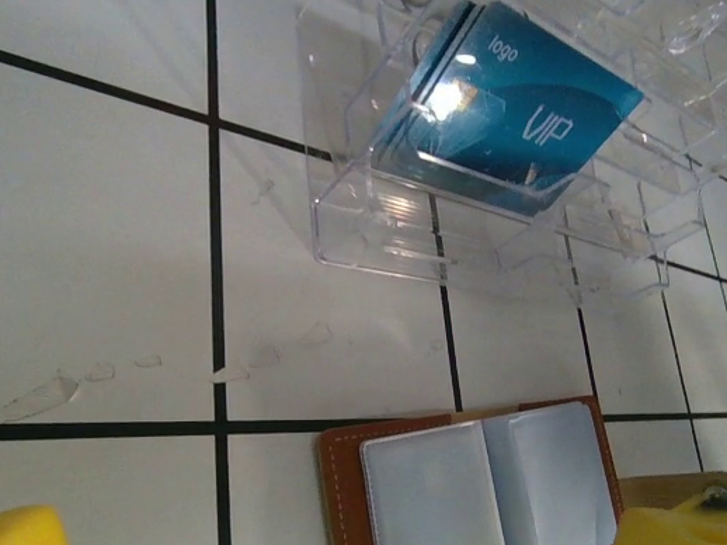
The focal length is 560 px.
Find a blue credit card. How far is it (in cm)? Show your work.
Location: (505, 111)
Edge pixels: (457, 193), (557, 38)
Span in the image = sqrt((557 - 457)**2 + (193 - 38)**2) = 184 px
Actual span ~ 5.7 cm
Distance from the camera = focal length * actual span / span in the image = 560 * 5.7 / 184 = 17.3 cm
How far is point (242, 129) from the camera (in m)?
0.188
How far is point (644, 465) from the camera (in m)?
0.285
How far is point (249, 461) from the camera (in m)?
0.161
